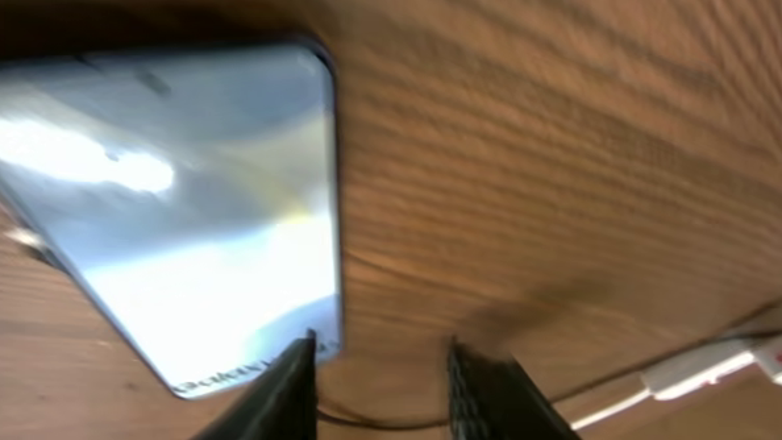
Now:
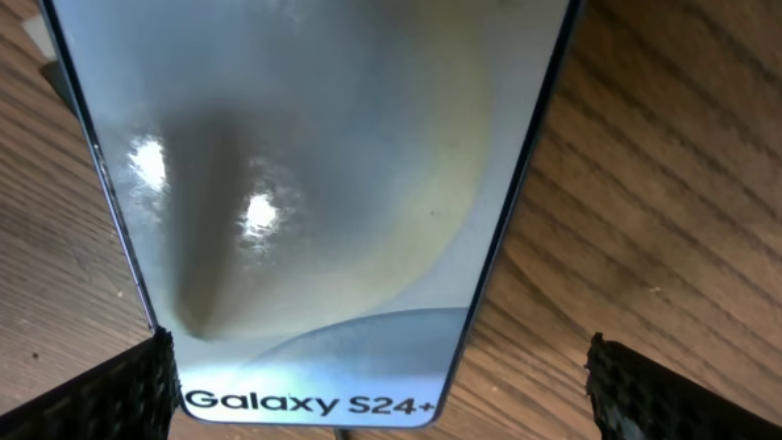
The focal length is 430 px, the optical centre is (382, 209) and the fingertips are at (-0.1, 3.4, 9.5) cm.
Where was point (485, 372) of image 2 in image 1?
[365, 313]
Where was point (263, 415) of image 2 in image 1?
[229, 382]
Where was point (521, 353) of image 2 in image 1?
[383, 299]
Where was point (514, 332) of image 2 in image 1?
[373, 290]
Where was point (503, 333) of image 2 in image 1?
[368, 292]
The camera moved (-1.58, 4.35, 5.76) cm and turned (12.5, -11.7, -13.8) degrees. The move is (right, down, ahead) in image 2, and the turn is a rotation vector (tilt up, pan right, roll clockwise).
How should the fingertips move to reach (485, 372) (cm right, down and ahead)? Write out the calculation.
In image 1: (365, 313)
Lens distortion: small
Corrected for the turn = (365, 313) rotated by (-12.5, 11.7, 13.8) degrees = (416, 423)
Parallax in x = 416 - 485 = -69 px
Pixels from centre = 416 - 382 = 34 px
Depth = (focal length * move right - pixels from centre * move ahead) / parallax = (430 * (-1.58) - 34 * 5.76) / (-69) = (-679.4 - 195.84) / (-69) = -875.24 / (-69) = 12.7 cm
Right of the camera = (x - centre x) * depth / focal length = (485 - 382) * 12.7 / 430 = 3.0 cm
Down from the camera = (y - centre y) * depth / focal length = (372 - 209) * 12.7 / 430 = 4.8 cm
From the fingertips = (right, down, depth) - fingertips = (3.0, 4.8, 12.7) - (-0.1, 3.4, 9.5) = (3.1, 1.4, 3.2) cm
If I closed now, would that point be between the fingertips? no
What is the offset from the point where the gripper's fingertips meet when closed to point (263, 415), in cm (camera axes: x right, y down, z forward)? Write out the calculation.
In image 1: (229, 382)
Lens distortion: small
Corrected for the turn = (229, 382) rotated by (-12.5, 11.7, 13.8) degrees = (262, 452)
Parallax in y = 452 - 415 = 37 px
Pixels from centre = 452 - 209 = 243 px
Depth = (focal length * move down - pixels from centre * move ahead) / parallax = (430 * 4.35 - 243 * 5.76) / 37 = (1870.5 - 1399.68) / 37 = 470.82 / 37 = 12.7 cm
Right of the camera = (x - centre x) * depth / focal length = (263 - 382) * 12.7 / 430 = -3.5 cm
Down from the camera = (y - centre y) * depth / focal length = (415 - 209) * 12.7 / 430 = 6.1 cm
From the fingertips = (right, down, depth) - fingertips = (-3.5, 6.1, 12.7) - (-0.1, 3.4, 9.5) = (-3.4, 2.7, 3.2) cm
If I closed now, would that point be between the fingertips? no
